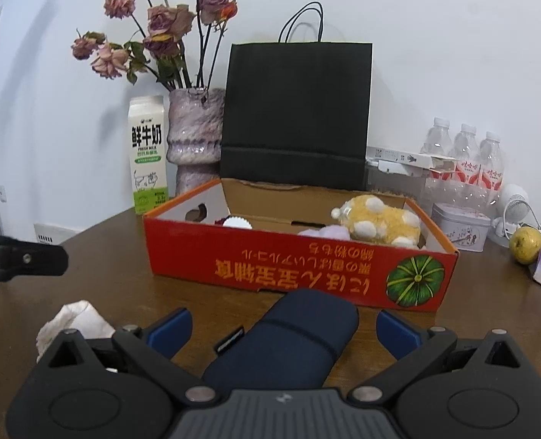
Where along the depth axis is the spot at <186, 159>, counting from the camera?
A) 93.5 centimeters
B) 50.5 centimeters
B
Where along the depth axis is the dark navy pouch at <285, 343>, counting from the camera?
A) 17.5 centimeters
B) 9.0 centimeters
A
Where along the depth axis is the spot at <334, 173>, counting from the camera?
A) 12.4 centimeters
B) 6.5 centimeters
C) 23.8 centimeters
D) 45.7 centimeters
D
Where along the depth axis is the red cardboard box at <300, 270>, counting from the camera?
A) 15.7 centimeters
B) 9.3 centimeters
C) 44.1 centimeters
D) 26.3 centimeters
D
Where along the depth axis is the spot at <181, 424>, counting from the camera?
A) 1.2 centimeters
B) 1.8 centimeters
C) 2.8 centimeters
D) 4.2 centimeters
D
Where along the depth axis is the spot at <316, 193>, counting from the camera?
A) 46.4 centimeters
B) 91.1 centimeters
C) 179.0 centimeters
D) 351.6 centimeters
A
